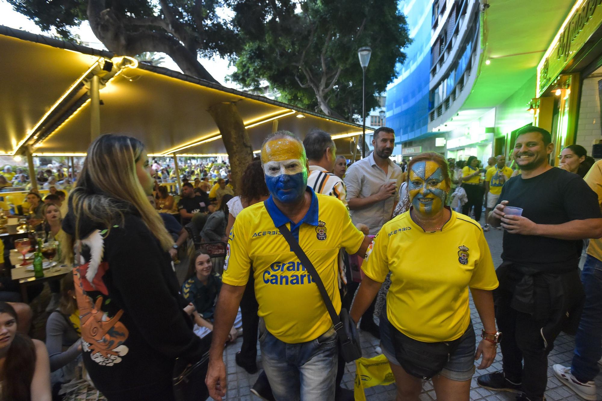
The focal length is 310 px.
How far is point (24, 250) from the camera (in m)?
4.262
